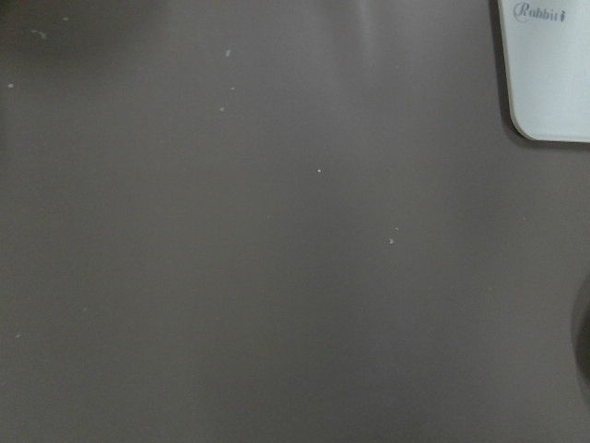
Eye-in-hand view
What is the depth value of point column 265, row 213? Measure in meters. 0.428 meters
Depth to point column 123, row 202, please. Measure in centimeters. 38.9 centimeters
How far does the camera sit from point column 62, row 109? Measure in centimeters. 38.1 centimeters
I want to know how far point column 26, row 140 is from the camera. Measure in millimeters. 370 millimeters
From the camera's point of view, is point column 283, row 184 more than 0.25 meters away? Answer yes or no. Yes
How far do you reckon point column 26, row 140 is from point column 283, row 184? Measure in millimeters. 233 millimeters
